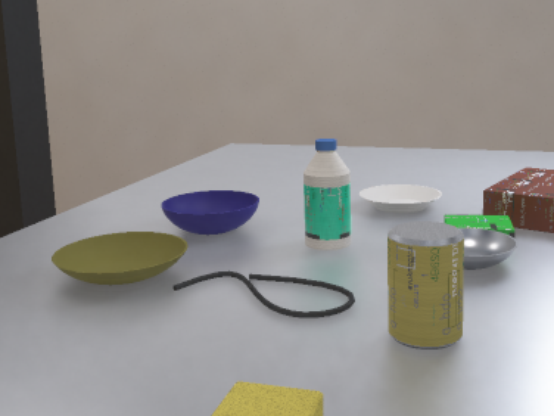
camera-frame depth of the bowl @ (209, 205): Approx. 1197 millimeters.
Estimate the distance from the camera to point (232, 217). Approx. 1071 millimeters.
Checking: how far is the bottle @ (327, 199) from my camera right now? Approx. 996 millimeters.
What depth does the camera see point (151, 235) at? Approx. 1017 millimeters.
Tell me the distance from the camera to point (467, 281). Approx. 880 millimeters.
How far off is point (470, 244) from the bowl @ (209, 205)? Approx. 436 millimeters.
